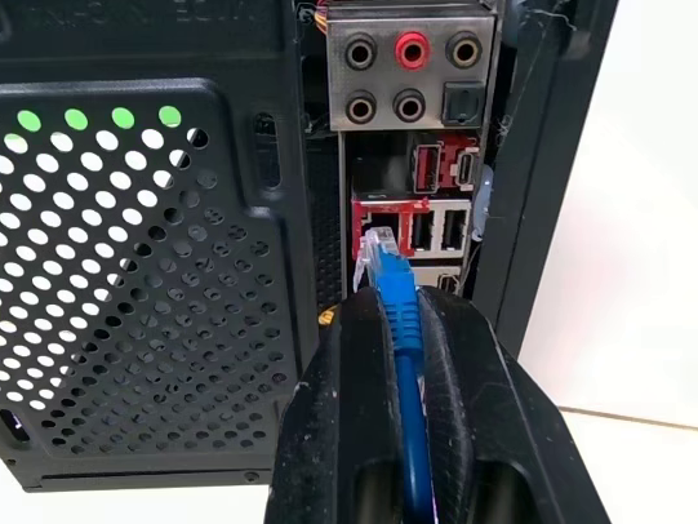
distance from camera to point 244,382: 0.170m
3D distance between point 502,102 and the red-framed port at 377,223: 0.044m
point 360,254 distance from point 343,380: 0.068m
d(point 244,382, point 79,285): 0.060m
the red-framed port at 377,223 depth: 0.138m
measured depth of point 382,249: 0.110m
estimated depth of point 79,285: 0.141m
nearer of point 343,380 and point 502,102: point 343,380
